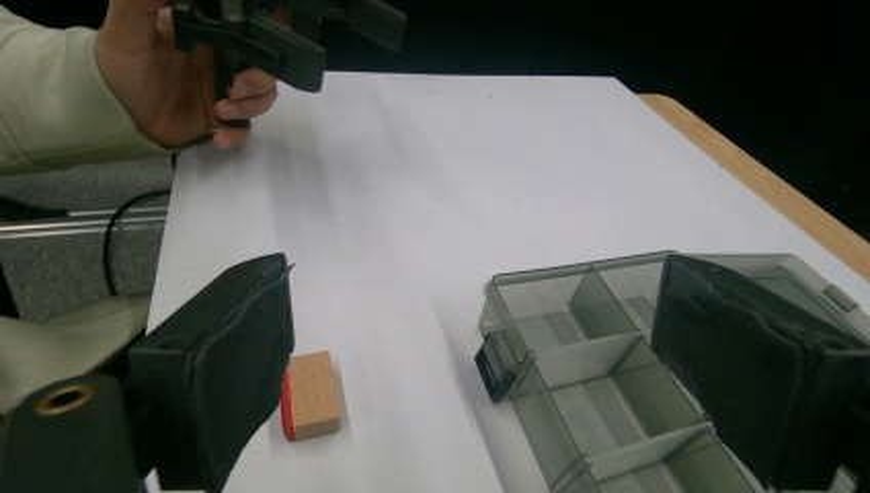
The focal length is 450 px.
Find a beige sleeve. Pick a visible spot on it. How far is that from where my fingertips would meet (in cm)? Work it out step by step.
Where the fingertips would meet: pixel (469, 272), depth ≈ 11.2 cm
Beige sleeve: pixel (68, 128), depth ≈ 28.3 cm
Ahead = object depth − fingertip depth = 28.3 − 11.2 = 17.1 cm
Right of the fingertips ≈ -24.3 cm
Down from the fingertips ≈ -8.2 cm
Total distance = √(ahead² + right² + down²) = √(17.1² + (-24.3)² + (-8.2)²) = 30.8 cm
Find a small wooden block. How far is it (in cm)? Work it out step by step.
Pixel: (308, 397)
Opposite edges: (302, 357), (314, 436)
Span in the image = √((314 − 302)² + (436 − 357)²) = 80 px
Physical span ≈ 3.6 cm
Distance = focal length × physical span ÷ span in the image = 450 × 3.6 ÷ 80 = 20.2 cm
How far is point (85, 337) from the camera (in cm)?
29.0
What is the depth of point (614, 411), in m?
0.233
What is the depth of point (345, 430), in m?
0.207
